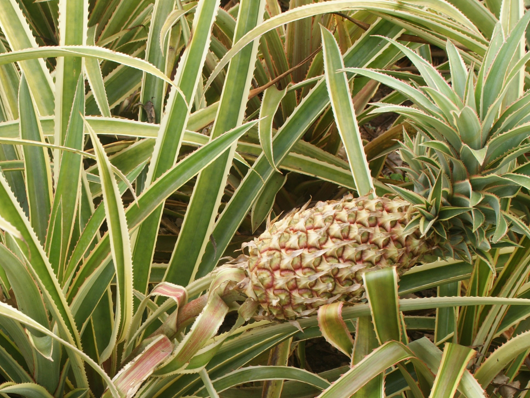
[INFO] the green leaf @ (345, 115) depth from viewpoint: 78.4 cm.
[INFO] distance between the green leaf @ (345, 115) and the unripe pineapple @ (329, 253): 18.0 cm.
